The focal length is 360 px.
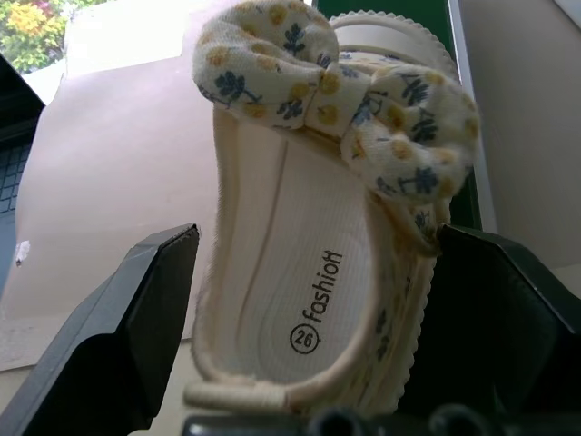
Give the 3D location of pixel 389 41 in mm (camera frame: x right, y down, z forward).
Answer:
(31, -57, 113)

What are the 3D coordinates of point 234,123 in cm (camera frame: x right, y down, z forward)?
(-1.5, -2.5, 9.3)

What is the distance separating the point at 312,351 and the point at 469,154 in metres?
0.059

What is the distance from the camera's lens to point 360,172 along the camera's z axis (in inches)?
3.07

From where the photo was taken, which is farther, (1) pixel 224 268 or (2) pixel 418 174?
(1) pixel 224 268

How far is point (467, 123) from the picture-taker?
0.075m

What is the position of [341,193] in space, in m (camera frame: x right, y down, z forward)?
(0.013, -0.007, 0.093)

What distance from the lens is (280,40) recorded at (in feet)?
0.268

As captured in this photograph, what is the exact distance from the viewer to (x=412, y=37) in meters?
0.117

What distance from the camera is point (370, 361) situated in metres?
0.084

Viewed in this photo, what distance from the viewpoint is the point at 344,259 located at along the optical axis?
0.094 m

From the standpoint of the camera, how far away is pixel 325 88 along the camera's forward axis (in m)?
0.078

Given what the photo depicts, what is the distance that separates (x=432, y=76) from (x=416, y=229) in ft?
0.117

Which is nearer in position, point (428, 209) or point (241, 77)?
point (241, 77)

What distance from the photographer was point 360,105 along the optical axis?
78mm

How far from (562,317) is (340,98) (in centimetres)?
5.8

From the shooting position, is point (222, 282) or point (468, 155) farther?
point (222, 282)

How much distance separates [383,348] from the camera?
87mm

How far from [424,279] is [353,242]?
0.078 ft
